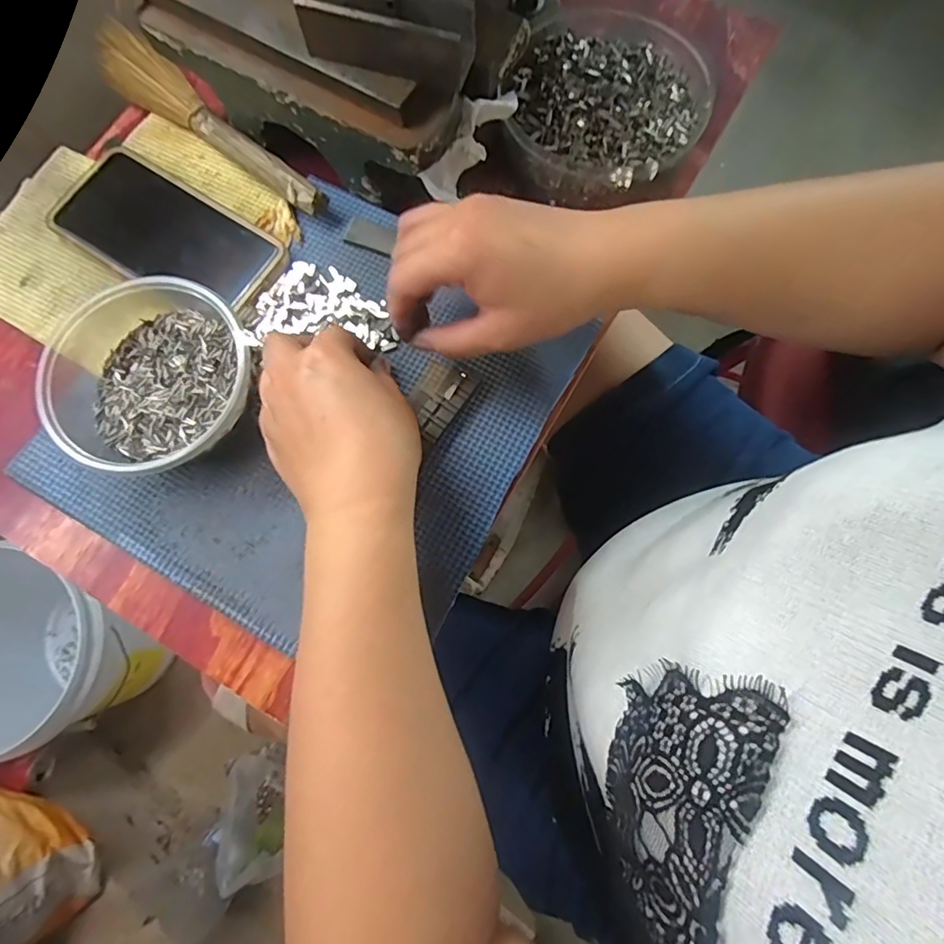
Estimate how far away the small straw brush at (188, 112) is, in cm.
37.3
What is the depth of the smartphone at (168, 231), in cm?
35.7
